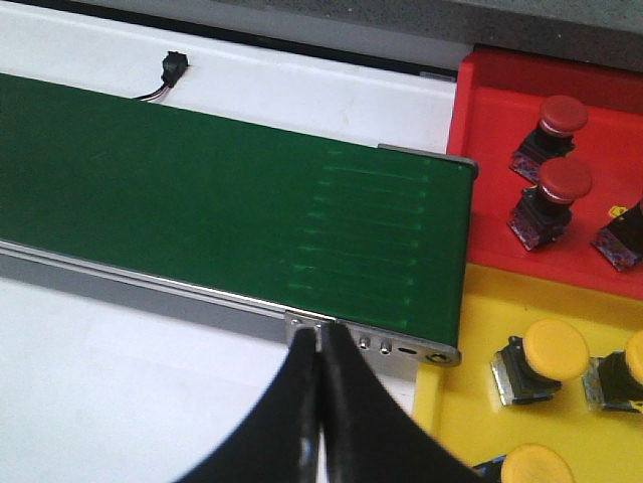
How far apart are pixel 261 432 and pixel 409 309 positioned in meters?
0.25

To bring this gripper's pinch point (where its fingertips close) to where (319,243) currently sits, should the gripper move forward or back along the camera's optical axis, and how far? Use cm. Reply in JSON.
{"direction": "forward", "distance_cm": 22.6}

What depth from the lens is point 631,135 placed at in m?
0.49

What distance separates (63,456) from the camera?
0.34 m

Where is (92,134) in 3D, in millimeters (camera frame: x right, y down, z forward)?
(-177, -75, 393)

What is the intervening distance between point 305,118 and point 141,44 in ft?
0.72

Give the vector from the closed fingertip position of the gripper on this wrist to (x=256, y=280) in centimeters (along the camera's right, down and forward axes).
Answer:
(-4.4, 0.1, 21.0)

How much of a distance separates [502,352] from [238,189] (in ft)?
0.72

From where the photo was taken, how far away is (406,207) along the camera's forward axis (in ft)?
1.18

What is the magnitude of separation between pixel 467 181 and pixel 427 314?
114mm

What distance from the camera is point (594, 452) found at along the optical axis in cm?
33.4

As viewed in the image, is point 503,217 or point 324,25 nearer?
point 503,217

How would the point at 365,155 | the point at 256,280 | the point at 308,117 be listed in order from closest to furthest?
the point at 256,280 → the point at 365,155 → the point at 308,117

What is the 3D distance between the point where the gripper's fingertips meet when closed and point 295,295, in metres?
0.21

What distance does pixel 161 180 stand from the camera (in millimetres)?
369

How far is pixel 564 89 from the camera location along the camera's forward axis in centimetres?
49.8

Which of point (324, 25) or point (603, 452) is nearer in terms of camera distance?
point (603, 452)

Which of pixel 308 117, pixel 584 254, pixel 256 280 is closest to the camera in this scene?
pixel 256 280

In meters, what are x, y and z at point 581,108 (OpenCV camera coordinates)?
(0.211, -0.098, 0.401)

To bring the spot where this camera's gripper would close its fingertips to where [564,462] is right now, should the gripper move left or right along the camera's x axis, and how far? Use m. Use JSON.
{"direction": "right", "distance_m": 0.126}

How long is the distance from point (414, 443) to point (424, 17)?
0.47m

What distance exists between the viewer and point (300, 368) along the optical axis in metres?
0.09

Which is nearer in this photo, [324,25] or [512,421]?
[512,421]

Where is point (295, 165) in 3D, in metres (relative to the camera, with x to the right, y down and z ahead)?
(-0.017, -0.049, 0.378)

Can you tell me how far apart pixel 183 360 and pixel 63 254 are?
113mm

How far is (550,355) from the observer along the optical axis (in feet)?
0.96

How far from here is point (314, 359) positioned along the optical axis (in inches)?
3.74
